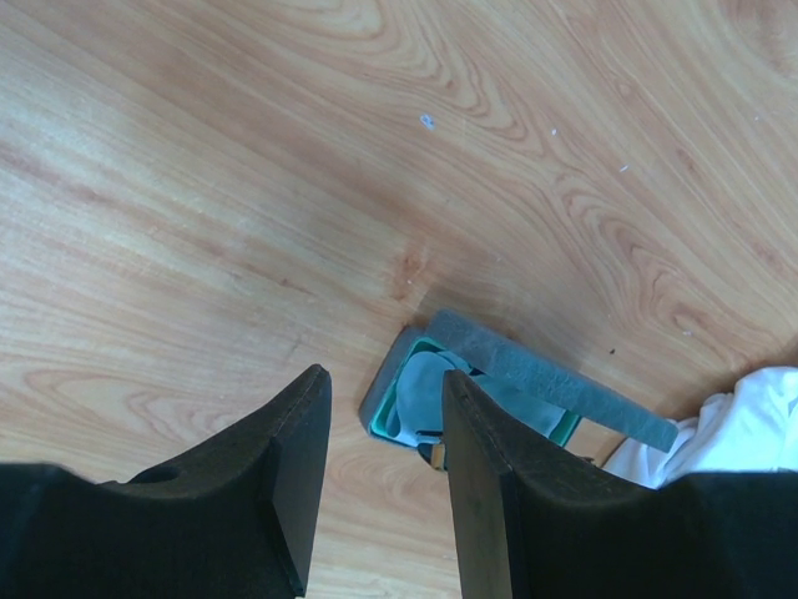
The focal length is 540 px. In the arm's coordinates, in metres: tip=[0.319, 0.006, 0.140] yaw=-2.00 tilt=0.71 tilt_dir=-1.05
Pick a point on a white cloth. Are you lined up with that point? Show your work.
White cloth: at (767, 427)
Where the gripper would land if it went straight down: (267, 265)
Error right in the image ≈ 0.403 m
Error up in the image ≈ -0.167 m
Image right, in the arm's axes = (cos(yaw), sin(yaw)) = (cos(-2.00), sin(-2.00)) = (-0.416, -0.909)
Image up, in the arm's axes = (-sin(yaw), cos(yaw)) = (0.909, -0.416)
Move = error right · image right + error up · image up = 0.403 · (-0.416, -0.909) + (-0.167) · (0.909, -0.416) = (-0.319, -0.297) m
Goal = tip + move = (0.319, 0.006) + (-0.319, -0.297) = (0.000, -0.291) m
Distance to move = √((-0.319)² + (-0.297)²) = 0.436 m
Lined up (within 0.02 m)? 0.436 ≥ 0.02, so no
